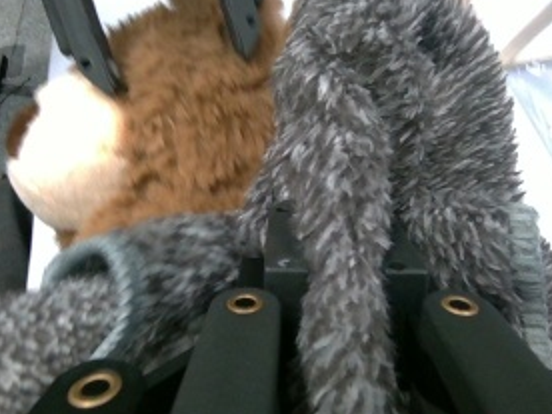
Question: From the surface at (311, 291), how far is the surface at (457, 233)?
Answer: A string stretched from the surface at (311, 291) to the surface at (457, 233) would measure 3.9 centimetres.

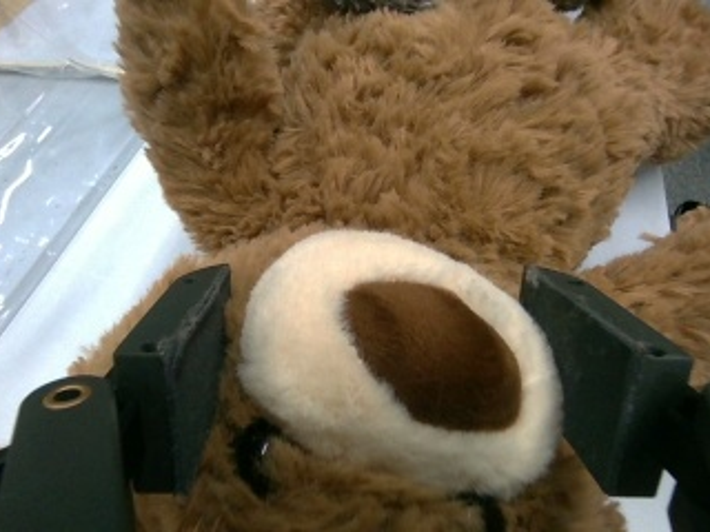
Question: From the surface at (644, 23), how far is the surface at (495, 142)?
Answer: A string stretched from the surface at (644, 23) to the surface at (495, 142) would measure 11.4 centimetres.

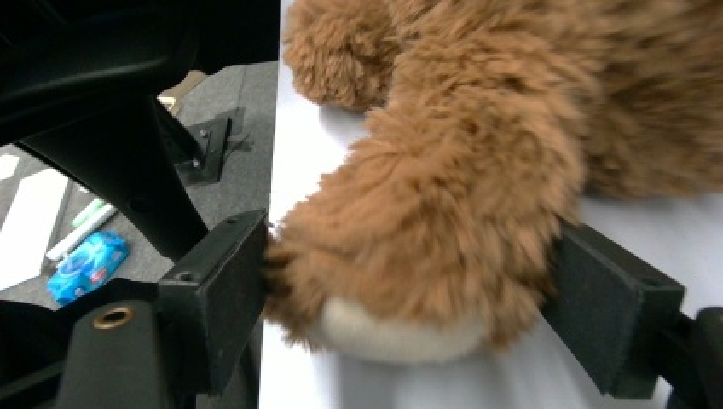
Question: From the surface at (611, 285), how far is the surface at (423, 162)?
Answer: A string stretched from the surface at (611, 285) to the surface at (423, 162) would measure 4.1 centimetres.

